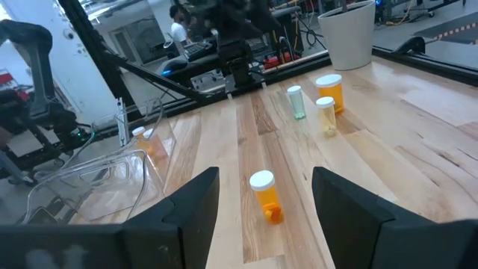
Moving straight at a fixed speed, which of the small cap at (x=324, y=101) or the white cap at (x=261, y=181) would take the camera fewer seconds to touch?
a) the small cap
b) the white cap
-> b
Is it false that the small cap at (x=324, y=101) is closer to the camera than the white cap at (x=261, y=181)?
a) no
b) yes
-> b
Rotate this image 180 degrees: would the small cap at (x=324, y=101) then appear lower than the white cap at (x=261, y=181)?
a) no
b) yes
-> b
